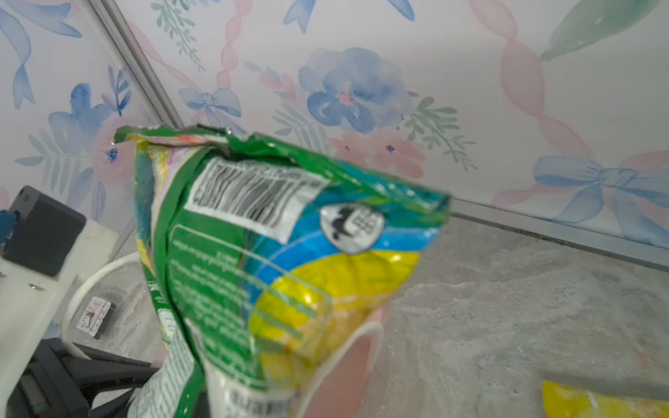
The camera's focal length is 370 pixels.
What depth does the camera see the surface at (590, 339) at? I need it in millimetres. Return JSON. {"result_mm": 487}
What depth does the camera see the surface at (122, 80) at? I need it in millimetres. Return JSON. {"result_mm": 613}
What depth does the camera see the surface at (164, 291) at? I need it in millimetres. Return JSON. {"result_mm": 90}
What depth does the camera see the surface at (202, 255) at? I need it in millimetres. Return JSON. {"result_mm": 79}
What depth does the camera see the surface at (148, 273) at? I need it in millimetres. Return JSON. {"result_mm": 104}
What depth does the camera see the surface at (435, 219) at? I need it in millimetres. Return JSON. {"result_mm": 74}
